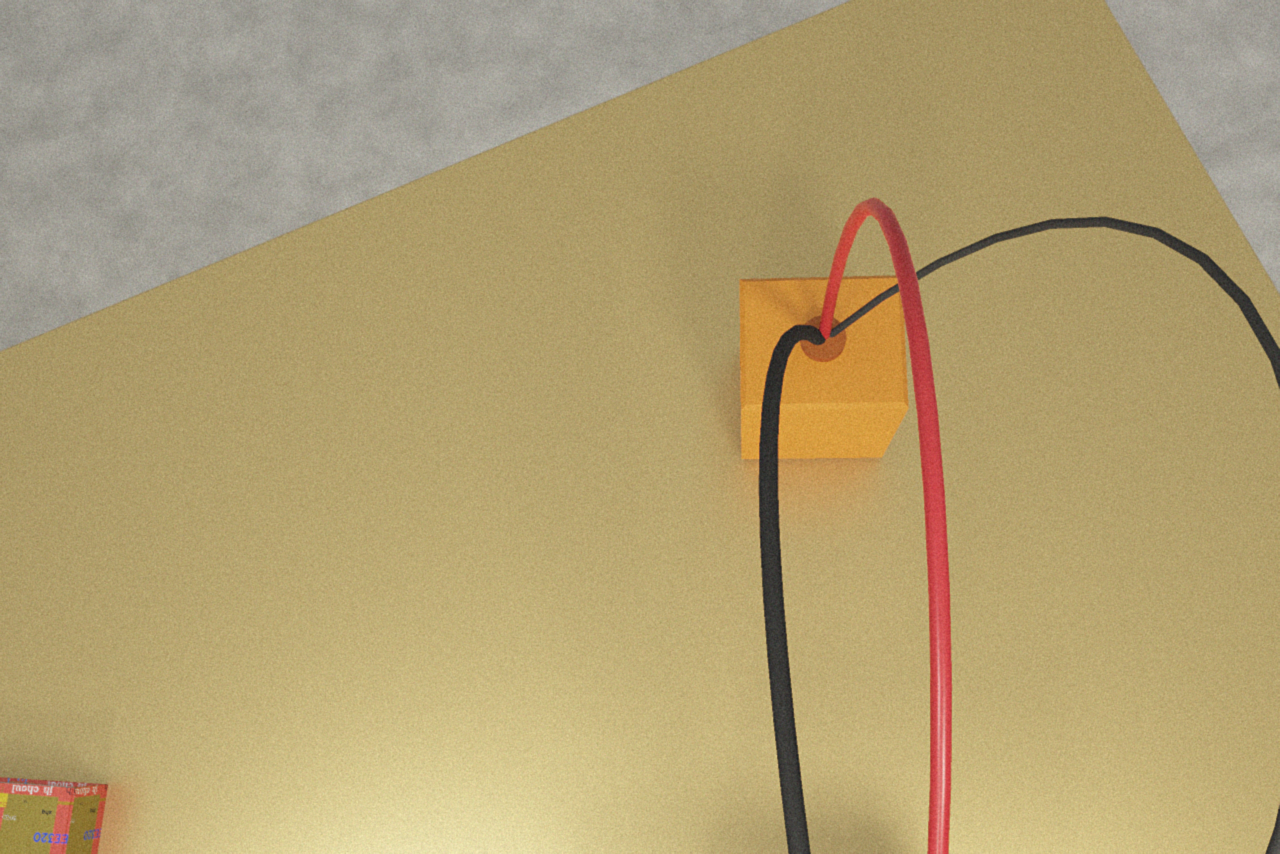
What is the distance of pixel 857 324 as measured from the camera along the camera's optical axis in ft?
1.516

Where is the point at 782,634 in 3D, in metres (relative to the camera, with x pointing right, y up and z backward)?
(0.041, -0.059, -0.332)

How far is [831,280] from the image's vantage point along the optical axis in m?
0.414

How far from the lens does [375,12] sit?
164.3cm

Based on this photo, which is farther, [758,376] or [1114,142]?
[1114,142]

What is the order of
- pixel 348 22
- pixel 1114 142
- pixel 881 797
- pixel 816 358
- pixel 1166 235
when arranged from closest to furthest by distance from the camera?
pixel 1166 235
pixel 816 358
pixel 881 797
pixel 1114 142
pixel 348 22

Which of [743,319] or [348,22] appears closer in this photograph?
[743,319]

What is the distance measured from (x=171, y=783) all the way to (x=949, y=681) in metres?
0.419

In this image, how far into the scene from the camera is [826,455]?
0.539m

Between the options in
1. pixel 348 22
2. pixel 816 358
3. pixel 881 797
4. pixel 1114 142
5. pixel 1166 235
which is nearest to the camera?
pixel 1166 235

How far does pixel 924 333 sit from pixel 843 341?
19.1 centimetres

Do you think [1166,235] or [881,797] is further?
[881,797]

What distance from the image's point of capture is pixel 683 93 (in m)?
0.598

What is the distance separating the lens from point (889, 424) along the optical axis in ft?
1.575

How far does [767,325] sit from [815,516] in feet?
0.379

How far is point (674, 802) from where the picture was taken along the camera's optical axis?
515 millimetres

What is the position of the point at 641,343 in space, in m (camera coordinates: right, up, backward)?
(0.001, 0.041, -0.568)

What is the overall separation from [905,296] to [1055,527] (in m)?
0.296

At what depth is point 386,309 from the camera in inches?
22.97

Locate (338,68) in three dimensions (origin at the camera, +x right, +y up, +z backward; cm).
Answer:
(-42.3, 50.3, -162.7)

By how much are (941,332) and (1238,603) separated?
178mm

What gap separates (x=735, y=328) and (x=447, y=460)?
154 mm

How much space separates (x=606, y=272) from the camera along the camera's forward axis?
1.897ft
